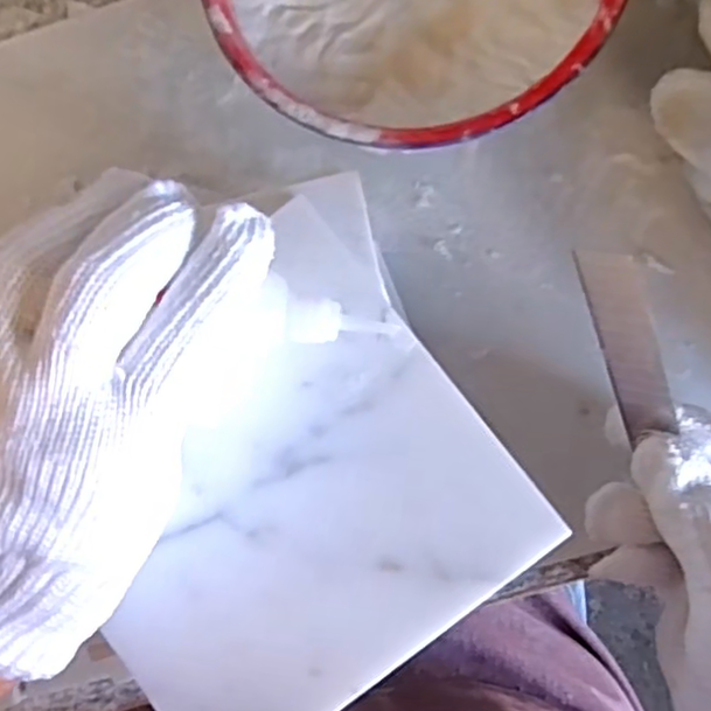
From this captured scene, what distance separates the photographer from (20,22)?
39.0cm

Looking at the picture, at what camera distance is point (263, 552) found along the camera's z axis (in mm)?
256

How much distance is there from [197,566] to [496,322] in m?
0.164

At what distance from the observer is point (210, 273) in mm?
218

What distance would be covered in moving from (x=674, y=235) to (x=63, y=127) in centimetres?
28.2

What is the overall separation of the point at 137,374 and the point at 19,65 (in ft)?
0.830

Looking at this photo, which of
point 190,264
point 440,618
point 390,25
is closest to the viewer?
point 190,264

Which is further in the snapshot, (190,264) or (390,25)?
(390,25)

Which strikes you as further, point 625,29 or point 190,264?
point 625,29

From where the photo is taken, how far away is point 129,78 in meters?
0.365

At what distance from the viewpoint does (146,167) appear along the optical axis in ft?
1.157

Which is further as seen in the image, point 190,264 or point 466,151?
point 466,151

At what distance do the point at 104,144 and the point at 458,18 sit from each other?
167mm

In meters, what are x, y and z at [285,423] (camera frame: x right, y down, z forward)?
(-0.025, 0.025, 0.260)

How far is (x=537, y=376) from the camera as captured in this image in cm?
32.7

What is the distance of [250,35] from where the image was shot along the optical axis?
1.052ft

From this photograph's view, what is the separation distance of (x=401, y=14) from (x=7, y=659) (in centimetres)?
28.3

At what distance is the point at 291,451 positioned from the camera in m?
0.260

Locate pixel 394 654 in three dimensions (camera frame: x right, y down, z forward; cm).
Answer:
(1.3, 10.4, 24.7)

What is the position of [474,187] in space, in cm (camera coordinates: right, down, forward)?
(5.2, -7.2, 34.3)

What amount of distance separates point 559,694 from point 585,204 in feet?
0.881

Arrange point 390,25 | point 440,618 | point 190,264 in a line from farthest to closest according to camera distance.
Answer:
1. point 390,25
2. point 440,618
3. point 190,264

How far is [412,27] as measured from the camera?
0.326 m
